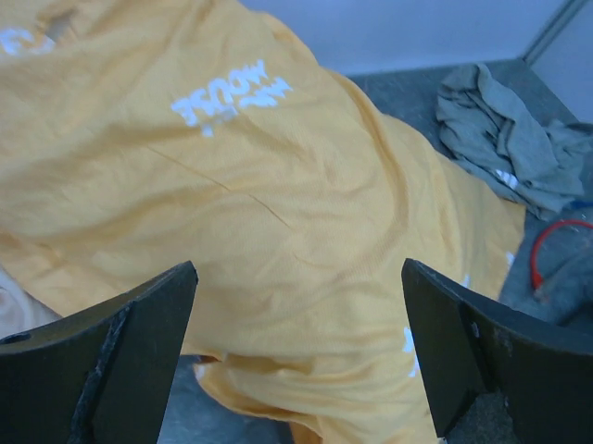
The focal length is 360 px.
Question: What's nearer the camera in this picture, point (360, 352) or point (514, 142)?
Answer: Point (360, 352)

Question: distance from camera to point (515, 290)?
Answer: Approximately 50.6 centimeters

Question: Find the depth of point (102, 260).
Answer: Approximately 33.5 centimeters

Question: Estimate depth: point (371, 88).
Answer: Approximately 65.7 centimeters

